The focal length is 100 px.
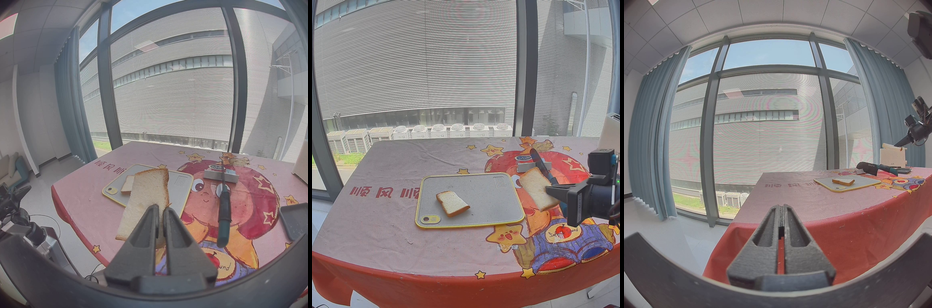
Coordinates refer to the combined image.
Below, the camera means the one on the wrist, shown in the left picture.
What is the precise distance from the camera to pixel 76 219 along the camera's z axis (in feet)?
0.707

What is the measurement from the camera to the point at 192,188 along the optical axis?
293 mm

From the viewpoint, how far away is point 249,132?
2.124 ft

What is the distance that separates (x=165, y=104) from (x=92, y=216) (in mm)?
1077

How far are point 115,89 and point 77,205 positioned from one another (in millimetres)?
1491

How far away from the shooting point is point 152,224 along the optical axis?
6.5 centimetres

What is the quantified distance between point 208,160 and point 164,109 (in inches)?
31.92

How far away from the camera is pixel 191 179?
1.063ft

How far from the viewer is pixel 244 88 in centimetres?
47.0

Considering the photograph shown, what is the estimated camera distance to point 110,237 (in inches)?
7.05

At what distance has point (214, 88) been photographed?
70.9 centimetres

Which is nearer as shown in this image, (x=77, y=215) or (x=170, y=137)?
(x=77, y=215)

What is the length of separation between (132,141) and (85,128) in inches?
54.60

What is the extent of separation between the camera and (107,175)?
404mm

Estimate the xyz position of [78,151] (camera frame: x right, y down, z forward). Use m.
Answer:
(-1.671, -0.052, 2.036)

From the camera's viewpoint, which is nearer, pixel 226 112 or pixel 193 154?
pixel 193 154

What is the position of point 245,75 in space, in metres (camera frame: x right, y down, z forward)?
(0.585, -0.516, 0.423)

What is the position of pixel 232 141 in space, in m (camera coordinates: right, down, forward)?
(0.622, -0.098, 0.689)

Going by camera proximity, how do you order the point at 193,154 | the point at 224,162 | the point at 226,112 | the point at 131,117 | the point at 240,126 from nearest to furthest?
the point at 224,162 → the point at 193,154 → the point at 240,126 → the point at 226,112 → the point at 131,117

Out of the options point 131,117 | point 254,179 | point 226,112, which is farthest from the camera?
point 131,117

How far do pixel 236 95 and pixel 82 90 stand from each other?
7.870ft

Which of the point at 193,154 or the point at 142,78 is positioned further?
the point at 142,78

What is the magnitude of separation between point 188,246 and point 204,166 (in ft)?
1.275
